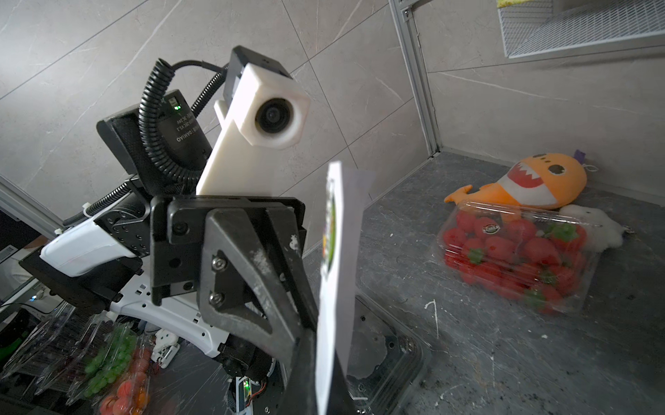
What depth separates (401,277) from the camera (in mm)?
521

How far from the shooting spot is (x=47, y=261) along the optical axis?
31.1cm

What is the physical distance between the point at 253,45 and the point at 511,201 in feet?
2.139

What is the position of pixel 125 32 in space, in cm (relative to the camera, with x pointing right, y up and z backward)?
(-40.2, 33.9, -48.0)

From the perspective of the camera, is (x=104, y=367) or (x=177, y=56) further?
(x=104, y=367)

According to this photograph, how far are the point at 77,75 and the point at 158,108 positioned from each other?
538mm

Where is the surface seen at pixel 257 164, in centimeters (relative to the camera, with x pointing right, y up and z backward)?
(-4.0, 2.6, -14.8)

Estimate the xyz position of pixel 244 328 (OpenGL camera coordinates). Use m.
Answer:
(-0.038, -0.057, -0.117)

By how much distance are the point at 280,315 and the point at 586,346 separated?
17.82 inches

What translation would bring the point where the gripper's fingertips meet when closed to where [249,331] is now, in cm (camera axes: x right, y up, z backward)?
(-3.5, -0.6, -1.9)

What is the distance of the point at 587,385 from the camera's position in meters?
0.290

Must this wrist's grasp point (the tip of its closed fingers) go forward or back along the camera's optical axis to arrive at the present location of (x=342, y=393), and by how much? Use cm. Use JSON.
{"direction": "back", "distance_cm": 3.5}

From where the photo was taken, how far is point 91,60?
1.564 feet

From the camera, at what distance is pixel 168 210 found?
12.5 centimetres

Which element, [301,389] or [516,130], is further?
[516,130]

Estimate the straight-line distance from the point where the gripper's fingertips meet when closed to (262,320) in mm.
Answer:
37

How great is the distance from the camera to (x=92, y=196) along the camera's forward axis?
559 millimetres

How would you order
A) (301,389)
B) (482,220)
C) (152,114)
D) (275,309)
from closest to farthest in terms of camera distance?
(301,389), (275,309), (152,114), (482,220)

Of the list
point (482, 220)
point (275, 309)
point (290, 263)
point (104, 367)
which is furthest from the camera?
point (104, 367)

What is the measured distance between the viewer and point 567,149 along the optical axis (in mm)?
487

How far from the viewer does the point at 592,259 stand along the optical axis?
0.341 meters

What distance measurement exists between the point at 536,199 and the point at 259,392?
0.647 meters

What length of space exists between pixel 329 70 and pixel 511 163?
0.530 m

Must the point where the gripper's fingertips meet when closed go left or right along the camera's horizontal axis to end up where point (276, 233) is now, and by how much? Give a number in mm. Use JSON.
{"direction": "left", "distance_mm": 26}

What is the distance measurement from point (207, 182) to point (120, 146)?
8.4 centimetres

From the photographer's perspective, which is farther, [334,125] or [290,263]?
[334,125]

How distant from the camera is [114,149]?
18.4 cm
